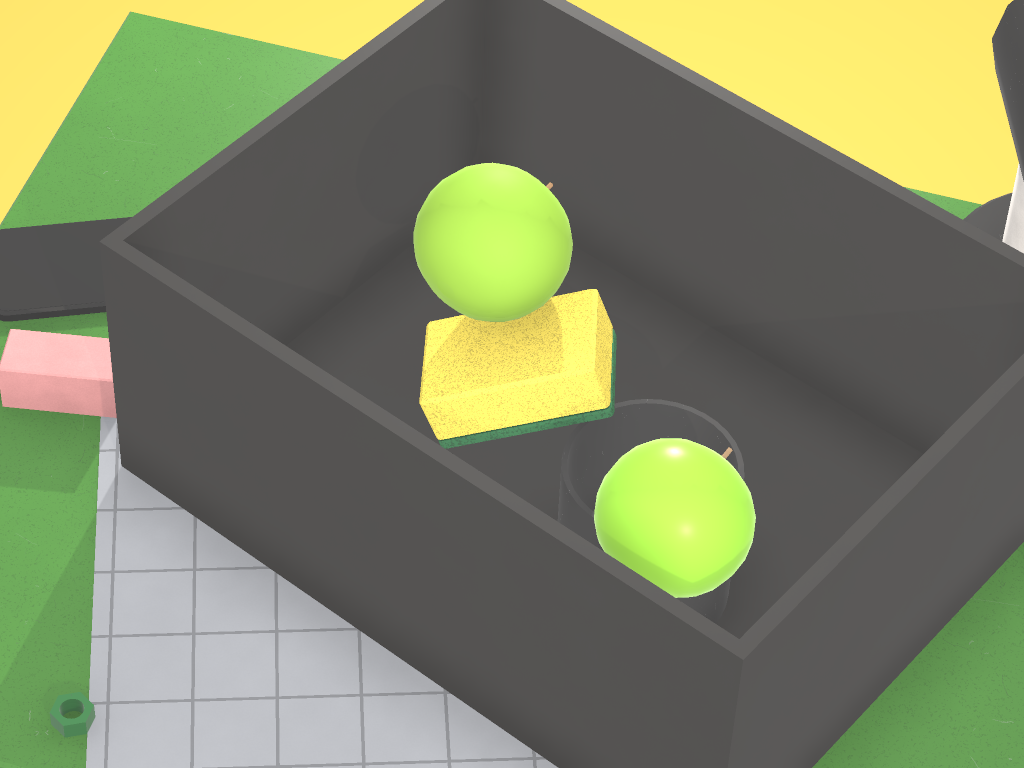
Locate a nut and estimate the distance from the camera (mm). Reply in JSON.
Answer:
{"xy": [68, 706], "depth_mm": 1501}

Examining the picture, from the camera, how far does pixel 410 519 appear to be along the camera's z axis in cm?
144.7

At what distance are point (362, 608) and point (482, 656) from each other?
84mm

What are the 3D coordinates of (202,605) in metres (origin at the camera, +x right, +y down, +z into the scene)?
(-0.161, 0.115, 1.553)

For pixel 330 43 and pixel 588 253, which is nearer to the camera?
pixel 588 253

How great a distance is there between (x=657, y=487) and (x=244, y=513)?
0.261 meters

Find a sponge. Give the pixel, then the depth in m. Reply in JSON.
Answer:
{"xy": [519, 371], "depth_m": 1.506}

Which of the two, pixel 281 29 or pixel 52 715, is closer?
pixel 52 715

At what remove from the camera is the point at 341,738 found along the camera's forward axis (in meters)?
1.498

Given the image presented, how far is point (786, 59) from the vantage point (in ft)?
9.314

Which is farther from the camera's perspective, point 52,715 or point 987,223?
point 987,223

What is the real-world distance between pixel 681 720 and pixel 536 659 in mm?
90

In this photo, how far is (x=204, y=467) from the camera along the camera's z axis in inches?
61.21

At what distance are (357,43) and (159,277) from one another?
4.549 ft

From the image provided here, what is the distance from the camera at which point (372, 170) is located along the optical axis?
165.6cm

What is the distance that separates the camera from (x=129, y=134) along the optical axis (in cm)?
179.6

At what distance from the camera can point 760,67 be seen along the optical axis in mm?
2830

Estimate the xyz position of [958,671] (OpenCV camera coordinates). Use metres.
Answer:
(0.230, 0.148, 1.540)

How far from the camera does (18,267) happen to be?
1.706 m
